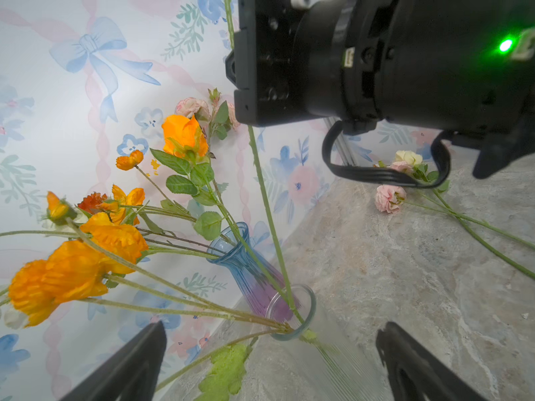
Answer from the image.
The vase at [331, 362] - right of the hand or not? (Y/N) Y.
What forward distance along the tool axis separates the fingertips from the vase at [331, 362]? Approx. 11.8 cm.
